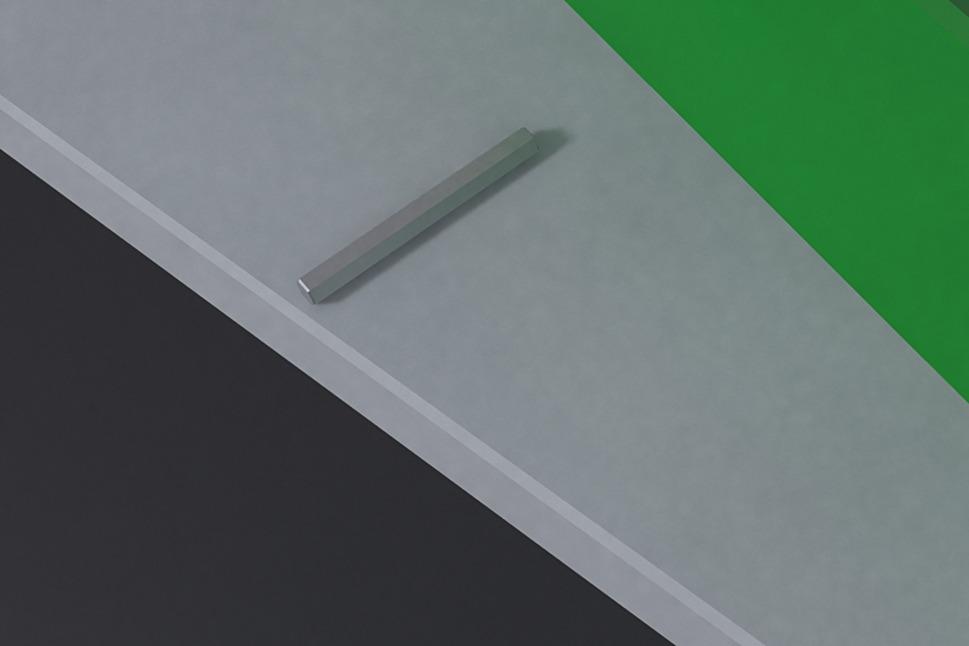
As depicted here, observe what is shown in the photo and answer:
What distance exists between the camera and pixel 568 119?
28.9cm

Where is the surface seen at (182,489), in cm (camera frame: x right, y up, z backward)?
(-22.6, -12.5, -101.6)

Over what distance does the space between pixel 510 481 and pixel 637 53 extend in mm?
98

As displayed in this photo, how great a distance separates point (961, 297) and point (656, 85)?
83mm

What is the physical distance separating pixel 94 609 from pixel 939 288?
0.841 metres

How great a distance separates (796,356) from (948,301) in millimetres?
31

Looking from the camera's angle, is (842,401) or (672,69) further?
(672,69)

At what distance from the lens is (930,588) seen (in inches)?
9.61

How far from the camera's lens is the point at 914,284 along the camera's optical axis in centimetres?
25.3

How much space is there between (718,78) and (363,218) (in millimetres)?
77

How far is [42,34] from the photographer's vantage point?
299mm

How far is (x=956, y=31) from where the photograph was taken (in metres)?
0.206

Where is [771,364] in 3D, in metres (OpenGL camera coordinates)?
(0.056, -0.008, -0.264)

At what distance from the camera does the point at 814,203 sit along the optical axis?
0.871 ft

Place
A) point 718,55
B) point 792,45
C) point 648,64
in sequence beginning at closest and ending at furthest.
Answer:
point 792,45 → point 718,55 → point 648,64

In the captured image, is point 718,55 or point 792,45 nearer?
point 792,45

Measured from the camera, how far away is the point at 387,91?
11.52 inches

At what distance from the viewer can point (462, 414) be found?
259mm

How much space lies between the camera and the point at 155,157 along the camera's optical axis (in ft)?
0.934

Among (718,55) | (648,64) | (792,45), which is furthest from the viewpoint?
(648,64)

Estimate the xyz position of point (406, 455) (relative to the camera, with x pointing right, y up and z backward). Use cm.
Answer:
(-5.9, -10.1, -102.8)

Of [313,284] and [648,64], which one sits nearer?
[313,284]

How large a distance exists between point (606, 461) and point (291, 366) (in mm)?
825
